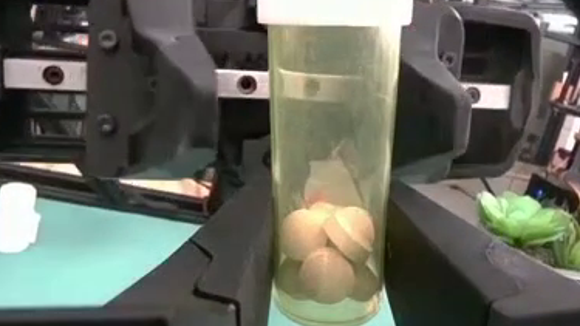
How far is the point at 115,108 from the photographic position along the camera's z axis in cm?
13.2

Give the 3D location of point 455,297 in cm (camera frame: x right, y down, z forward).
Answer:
(2.3, 1.8, 7.1)

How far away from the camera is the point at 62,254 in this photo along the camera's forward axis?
505 mm

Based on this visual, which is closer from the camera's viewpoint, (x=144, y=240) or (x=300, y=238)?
(x=300, y=238)

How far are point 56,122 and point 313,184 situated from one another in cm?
11.0

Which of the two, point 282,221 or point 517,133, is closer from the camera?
point 282,221

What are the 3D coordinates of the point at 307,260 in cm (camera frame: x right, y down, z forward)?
(0.3, 1.7, 9.0)

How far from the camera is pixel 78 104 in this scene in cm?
16.3

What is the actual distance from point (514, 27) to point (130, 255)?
45.7 centimetres

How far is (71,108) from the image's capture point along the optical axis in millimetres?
163

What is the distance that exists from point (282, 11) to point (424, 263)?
4.5 cm

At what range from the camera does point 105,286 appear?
475 mm

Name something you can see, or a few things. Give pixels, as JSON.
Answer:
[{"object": "clear yellowish medicine bottle", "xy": [327, 155]}]

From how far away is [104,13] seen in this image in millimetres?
130

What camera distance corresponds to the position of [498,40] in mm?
180

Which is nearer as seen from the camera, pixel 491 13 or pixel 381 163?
pixel 381 163

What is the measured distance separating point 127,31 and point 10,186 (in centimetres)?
43.0

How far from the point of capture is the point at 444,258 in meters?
0.073
